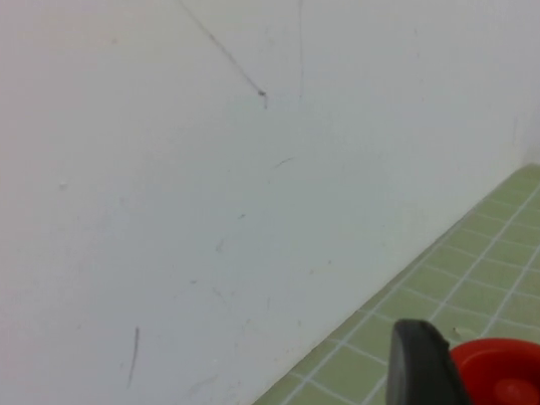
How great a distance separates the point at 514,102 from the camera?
71.4 centimetres

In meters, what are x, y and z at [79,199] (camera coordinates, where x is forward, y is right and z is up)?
(0.261, -0.081, 0.001)

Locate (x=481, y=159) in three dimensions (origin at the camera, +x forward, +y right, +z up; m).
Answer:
(0.658, 0.227, 0.046)

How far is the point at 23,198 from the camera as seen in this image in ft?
0.789

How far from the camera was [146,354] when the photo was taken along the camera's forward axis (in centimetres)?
30.9

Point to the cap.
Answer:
(515, 394)

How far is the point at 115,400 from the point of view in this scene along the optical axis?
29.8cm

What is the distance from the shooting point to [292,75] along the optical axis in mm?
363

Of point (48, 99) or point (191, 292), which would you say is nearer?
point (48, 99)

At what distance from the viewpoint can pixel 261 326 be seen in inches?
15.14

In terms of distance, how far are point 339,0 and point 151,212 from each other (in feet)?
0.627

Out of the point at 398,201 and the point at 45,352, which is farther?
the point at 398,201

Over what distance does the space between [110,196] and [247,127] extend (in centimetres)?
9.6

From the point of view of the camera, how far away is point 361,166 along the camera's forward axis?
0.451 meters

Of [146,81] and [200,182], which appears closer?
[146,81]

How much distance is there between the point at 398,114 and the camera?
0.483 metres

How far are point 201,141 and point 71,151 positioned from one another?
7.5cm

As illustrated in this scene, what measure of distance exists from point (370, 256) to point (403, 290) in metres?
0.048
